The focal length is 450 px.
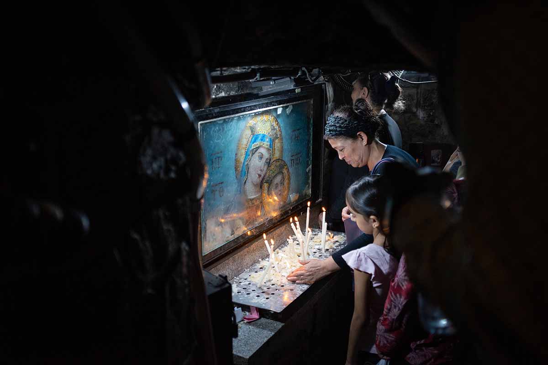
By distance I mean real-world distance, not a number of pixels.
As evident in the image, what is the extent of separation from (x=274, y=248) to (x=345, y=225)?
86 centimetres

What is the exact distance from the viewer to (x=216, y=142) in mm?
3816

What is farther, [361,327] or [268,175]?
[268,175]

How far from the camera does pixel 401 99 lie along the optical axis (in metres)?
7.28

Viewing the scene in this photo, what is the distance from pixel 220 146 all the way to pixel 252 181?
2.23 ft

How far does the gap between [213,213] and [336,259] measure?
1.25 meters

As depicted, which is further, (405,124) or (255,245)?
(405,124)

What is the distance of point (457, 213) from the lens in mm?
1358

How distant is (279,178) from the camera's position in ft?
16.1

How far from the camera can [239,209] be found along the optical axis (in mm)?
4309

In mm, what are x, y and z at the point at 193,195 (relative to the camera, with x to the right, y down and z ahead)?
(-229, 36, 1270)

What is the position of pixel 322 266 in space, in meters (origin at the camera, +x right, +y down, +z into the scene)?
(0.46, 0.80, 4.23)

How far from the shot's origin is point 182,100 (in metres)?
1.13

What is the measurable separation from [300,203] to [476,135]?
4.50m

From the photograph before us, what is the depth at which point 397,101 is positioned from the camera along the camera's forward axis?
6.30 meters

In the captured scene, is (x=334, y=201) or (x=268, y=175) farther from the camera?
(x=334, y=201)

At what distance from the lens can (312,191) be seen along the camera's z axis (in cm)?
562

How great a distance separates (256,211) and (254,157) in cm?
57

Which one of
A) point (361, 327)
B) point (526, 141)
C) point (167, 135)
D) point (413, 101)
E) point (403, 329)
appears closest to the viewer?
point (526, 141)

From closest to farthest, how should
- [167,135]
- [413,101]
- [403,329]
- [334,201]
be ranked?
[167,135] → [403,329] → [334,201] → [413,101]

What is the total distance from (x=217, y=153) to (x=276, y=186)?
1155mm

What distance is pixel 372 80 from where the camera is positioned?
18.3 ft

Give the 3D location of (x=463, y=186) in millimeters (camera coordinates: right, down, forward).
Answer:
(1251, 29, 2949)
